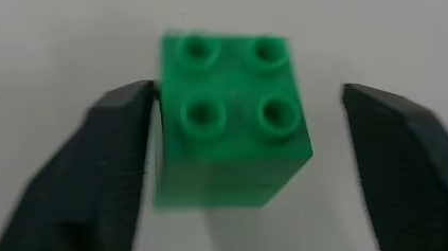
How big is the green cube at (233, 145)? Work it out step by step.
True size: about 4.4 cm
Edge pixels: (232, 207), (237, 36)
Size in the image = sqrt((237 - 232)^2 + (207 - 36)^2) = 171 px
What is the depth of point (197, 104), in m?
0.090
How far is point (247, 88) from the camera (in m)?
0.093
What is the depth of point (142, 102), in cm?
9.1
